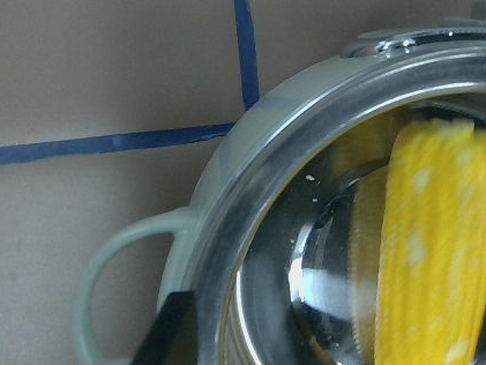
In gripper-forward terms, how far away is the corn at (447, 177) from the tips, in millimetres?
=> 72 millimetres
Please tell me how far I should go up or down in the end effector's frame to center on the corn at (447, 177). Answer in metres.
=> 0.022 metres up
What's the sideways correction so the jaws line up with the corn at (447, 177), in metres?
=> 0.049 metres right
